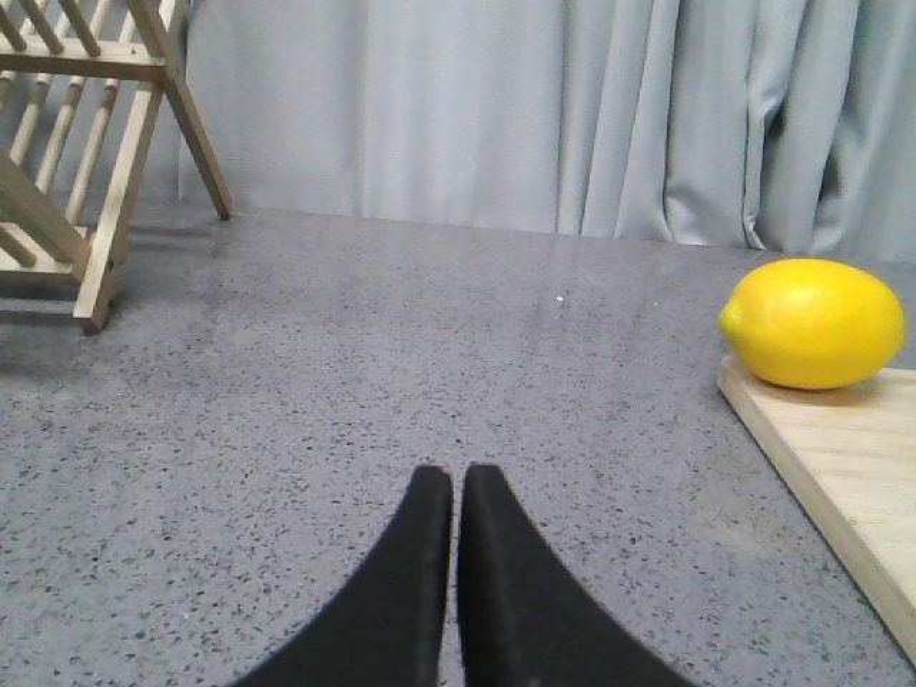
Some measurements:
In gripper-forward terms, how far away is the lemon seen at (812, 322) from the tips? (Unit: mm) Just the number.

205

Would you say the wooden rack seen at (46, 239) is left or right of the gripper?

left

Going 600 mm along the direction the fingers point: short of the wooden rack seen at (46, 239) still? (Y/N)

N

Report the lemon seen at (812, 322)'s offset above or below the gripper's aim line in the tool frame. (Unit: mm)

46 down

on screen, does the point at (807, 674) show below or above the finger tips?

below

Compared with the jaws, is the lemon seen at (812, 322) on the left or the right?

right

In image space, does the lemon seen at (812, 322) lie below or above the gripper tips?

above

